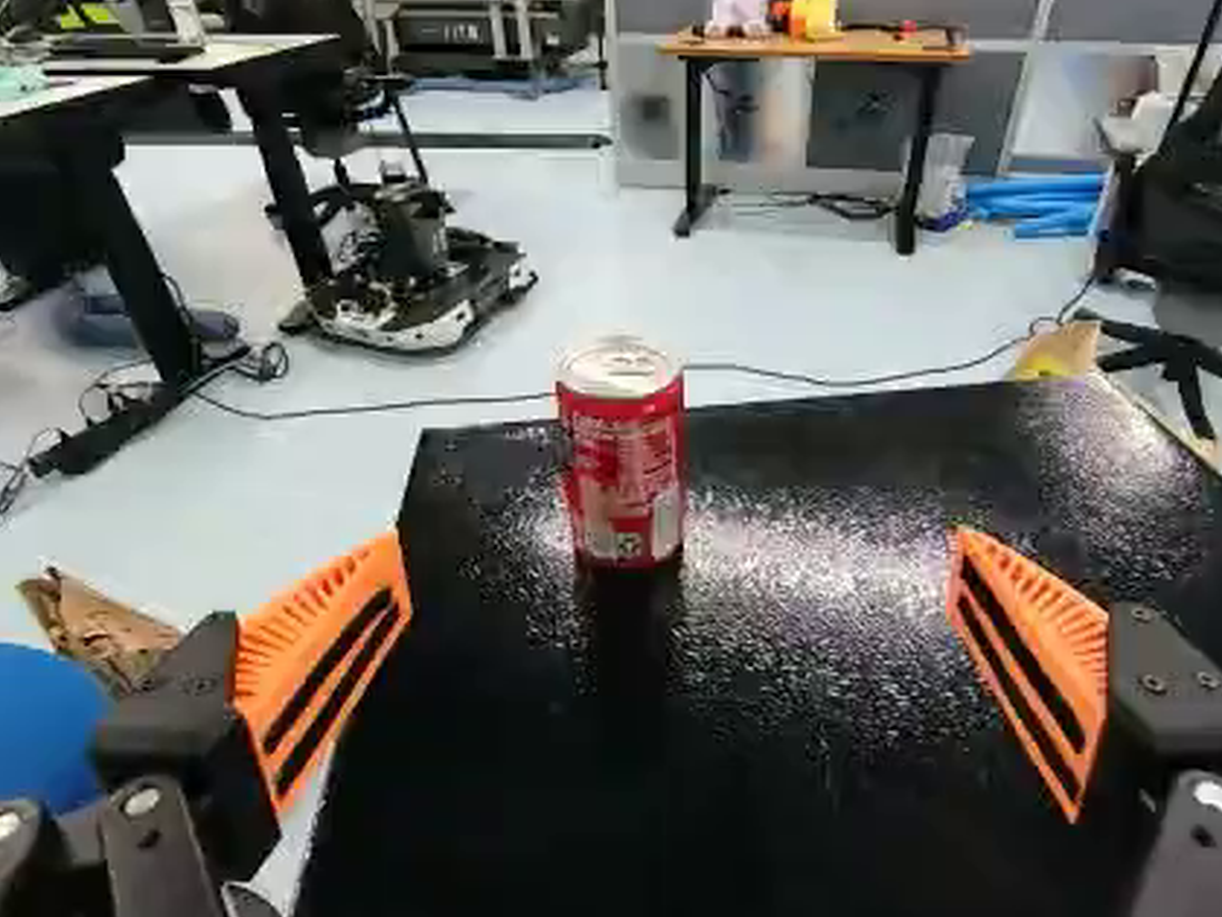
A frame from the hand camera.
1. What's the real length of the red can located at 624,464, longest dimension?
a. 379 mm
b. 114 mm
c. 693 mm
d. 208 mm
b. 114 mm
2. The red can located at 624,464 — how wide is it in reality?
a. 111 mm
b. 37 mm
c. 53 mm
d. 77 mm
c. 53 mm
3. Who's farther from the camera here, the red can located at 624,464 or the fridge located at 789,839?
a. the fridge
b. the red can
b. the red can
